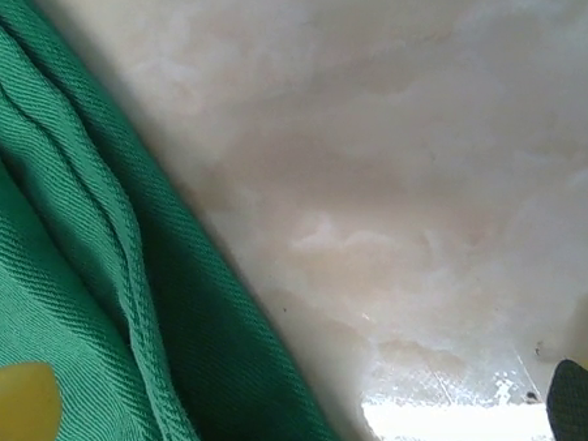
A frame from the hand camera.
> How much distance separates the camera from the point located at (18, 253)?
14.0cm
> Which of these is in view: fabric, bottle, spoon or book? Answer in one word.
Fabric
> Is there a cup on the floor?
No, there is no cup in view.
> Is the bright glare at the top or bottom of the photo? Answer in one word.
Bottom
> Distance of the point at (34, 382) from the lens?
8.9cm
